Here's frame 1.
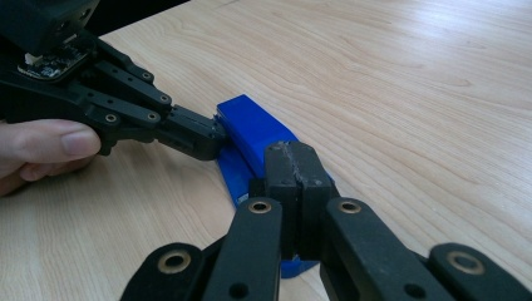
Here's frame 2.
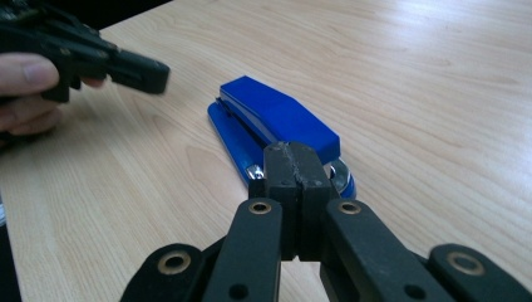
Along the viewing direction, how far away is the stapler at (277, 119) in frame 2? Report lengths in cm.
15.5
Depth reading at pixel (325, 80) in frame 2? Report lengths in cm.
25.1
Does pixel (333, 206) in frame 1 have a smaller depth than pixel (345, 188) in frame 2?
Yes
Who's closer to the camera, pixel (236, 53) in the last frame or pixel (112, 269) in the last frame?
pixel (112, 269) in the last frame
